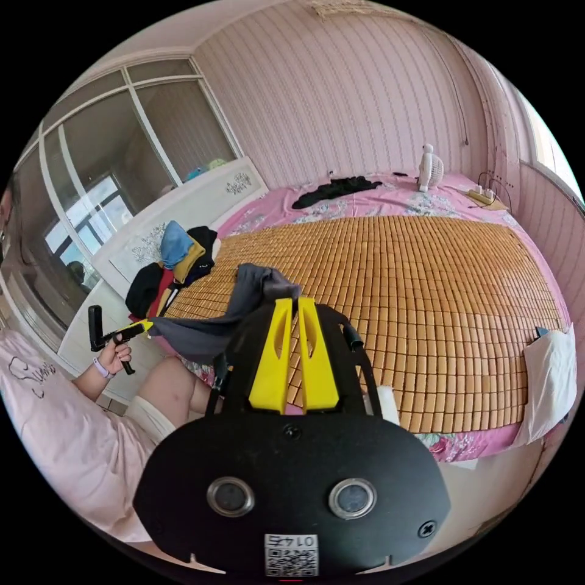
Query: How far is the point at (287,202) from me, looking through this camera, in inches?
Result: 52.6 inches
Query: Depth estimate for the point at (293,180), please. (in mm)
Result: 1786 millimetres
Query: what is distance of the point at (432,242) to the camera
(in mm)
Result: 517 millimetres
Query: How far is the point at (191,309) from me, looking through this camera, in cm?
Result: 74.8 centimetres
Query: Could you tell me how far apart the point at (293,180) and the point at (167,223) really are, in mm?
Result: 1487 millimetres
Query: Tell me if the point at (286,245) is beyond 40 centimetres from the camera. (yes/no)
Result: yes
